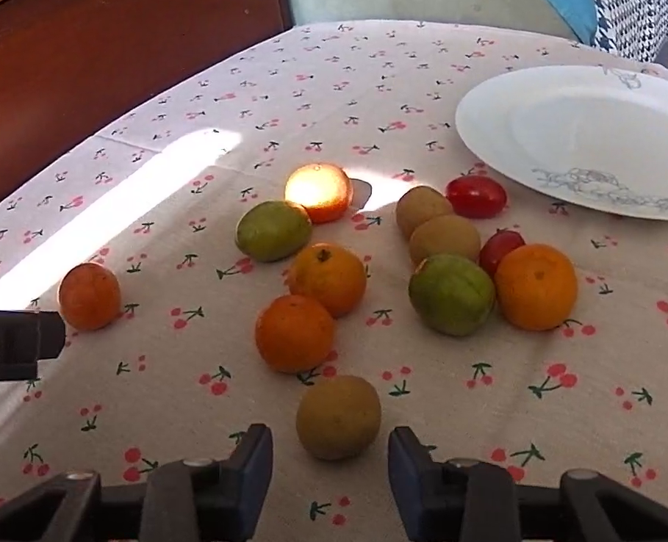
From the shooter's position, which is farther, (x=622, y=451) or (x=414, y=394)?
(x=414, y=394)

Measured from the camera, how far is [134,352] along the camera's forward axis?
22.6cm

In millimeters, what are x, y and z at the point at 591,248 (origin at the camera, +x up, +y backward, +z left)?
(12, -232, -118)

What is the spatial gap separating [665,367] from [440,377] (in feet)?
0.29

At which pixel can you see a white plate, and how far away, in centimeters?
(616,139), 30.4 centimeters

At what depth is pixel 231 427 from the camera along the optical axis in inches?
7.49

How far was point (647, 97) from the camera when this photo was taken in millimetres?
337

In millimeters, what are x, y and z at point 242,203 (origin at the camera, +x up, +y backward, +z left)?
(38, -303, 51)

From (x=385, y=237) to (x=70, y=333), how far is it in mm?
158

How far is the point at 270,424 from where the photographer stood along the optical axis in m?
0.19

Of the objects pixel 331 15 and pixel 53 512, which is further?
pixel 331 15

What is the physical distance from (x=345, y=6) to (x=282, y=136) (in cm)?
27.5

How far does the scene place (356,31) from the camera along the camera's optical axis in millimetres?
526

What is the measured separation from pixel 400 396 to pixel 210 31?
0.44 metres

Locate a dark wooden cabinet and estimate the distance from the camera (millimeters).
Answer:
[56,59], 376 millimeters

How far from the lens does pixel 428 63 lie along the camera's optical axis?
0.44 metres

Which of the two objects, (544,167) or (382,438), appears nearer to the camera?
(382,438)

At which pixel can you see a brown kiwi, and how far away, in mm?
(337, 417), 166 mm

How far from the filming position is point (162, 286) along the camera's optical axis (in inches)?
10.15

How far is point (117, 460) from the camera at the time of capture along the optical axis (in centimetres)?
18.4
